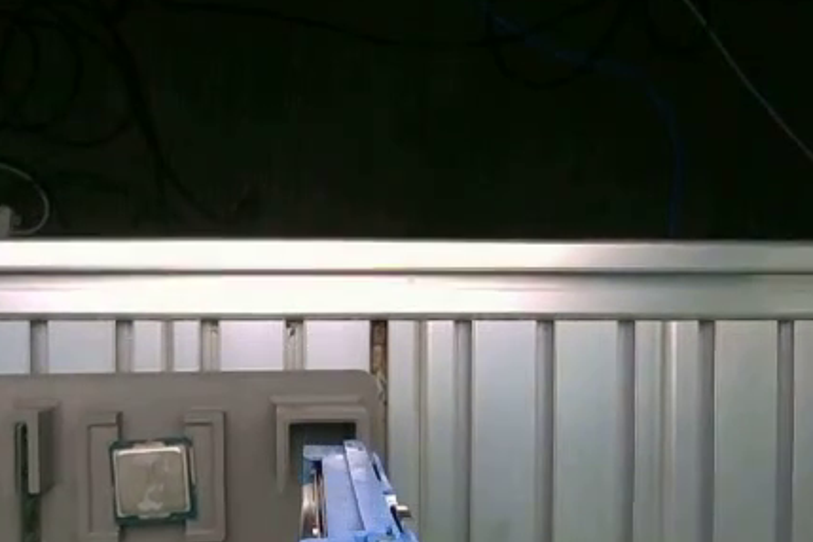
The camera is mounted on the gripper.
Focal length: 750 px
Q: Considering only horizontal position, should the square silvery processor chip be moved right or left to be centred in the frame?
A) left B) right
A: B
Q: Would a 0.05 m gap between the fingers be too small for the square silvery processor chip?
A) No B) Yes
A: A
